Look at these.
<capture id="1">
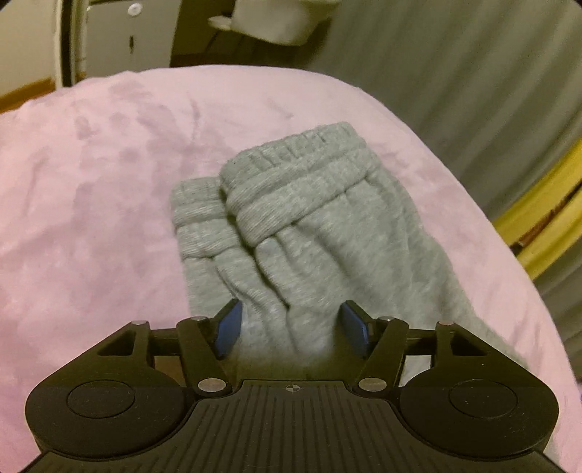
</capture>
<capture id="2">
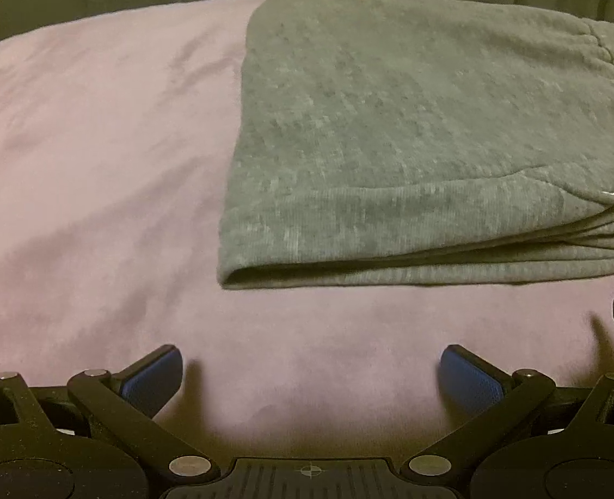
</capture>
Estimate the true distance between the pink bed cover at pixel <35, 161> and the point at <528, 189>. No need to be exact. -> 33 centimeters
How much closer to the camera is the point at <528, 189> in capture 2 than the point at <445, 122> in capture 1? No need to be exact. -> 73 centimeters
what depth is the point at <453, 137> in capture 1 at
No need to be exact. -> 89 centimeters
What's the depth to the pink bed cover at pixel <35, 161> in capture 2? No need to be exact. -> 26 centimeters
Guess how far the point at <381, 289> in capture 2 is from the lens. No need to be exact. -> 19 centimeters
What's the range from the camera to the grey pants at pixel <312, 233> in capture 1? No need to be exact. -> 15 centimeters
